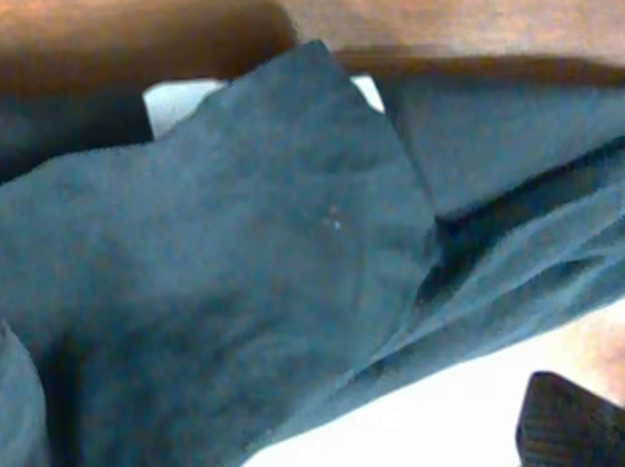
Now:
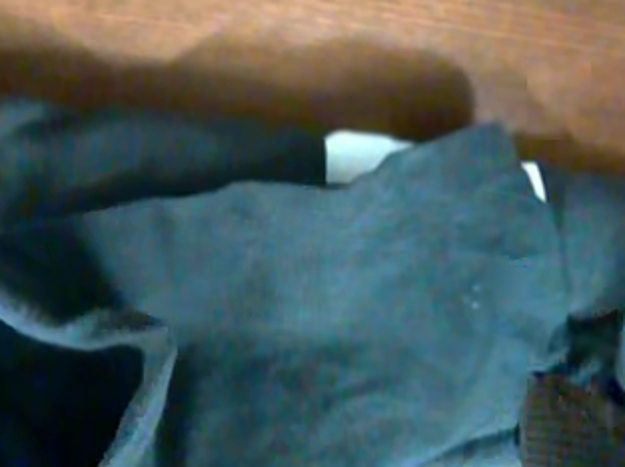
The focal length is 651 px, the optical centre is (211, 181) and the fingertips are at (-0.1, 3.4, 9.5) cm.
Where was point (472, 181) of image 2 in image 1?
[299, 105]
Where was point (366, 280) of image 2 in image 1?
[222, 226]
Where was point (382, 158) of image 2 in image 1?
[199, 101]
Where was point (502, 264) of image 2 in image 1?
[352, 180]
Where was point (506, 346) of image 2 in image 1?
[378, 259]
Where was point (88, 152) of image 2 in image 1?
out of view
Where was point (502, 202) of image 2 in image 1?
[335, 119]
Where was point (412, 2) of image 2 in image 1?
out of view
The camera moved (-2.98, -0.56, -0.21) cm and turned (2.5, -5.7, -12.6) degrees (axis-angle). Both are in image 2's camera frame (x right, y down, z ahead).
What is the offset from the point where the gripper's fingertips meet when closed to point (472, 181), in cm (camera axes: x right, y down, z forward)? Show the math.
Same point in image 1: (299, 105)
Lens distortion: small
With the camera's turn undone = (299, 105) rotated by (-2.5, 5.7, 12.6) degrees = (377, 161)
Shift in x = 377 - 472 = -95 px
Pixels from centre = 377 - 211 = 166 px
Depth = (focal length · move right - pixels from centre · move ahead) / shift = (651 · (-2.98) - 166 · (-0.21)) / (-95) = (-1939.98 - (-34.86)) / (-95) = -1905.12 / (-95) = 20.1 cm
Right of the camera = (x - centre x) · depth / focal length = (472 - 211) · 20.1 / 651 = 8.1 cm
Down from the camera = (y - centre y) · depth / focal length = (181 - 181) · 20.1 / 651 = 0.0 cm
From the fingertips = (right, down, depth) - fingertips = (8.1, 0.0, 20.1) - (-0.1, 3.4, 9.5) = (8.2, -3.4, 10.6) cm
Between the fingers? no
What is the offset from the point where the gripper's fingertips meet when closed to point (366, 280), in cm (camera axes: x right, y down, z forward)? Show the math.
Same point in image 1: (222, 226)
Lens distortion: small
With the camera's turn undone = (222, 226) rotated by (-2.5, 5.7, 12.6) degrees = (273, 263)
Shift in x = 273 - 366 = -93 px
Pixels from centre = 273 - 211 = 62 px
Depth = (focal length · move right - pixels from centre · move ahead) / shift = (651 · (-2.98) - 62 · (-0.21)) / (-93) = (-1939.98 - (-13.02)) / (-93) = -1926.96 / (-93) = 20.7 cm
Right of the camera = (x - centre x) · depth / focal length = (366 - 211) · 20.7 / 651 = 4.9 cm
Down from the camera = (y - centre y) · depth / focal length = (280 - 181) · 20.7 / 651 = 3.1 cm
From the fingertips = (right, down, depth) - fingertips = (4.9, 3.1, 20.7) - (-0.1, 3.4, 9.5) = (5.0, -0.3, 11.2) cm
Between the fingers? no
